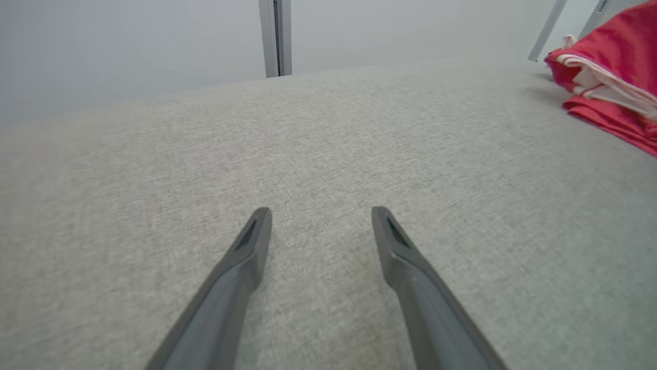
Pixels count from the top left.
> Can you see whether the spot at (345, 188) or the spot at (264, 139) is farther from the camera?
The spot at (264, 139).
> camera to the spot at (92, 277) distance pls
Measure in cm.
About 9.4 centimetres.
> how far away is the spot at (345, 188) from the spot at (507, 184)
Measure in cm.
About 9.8 centimetres.
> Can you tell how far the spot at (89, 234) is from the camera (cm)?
About 10.8 centimetres.
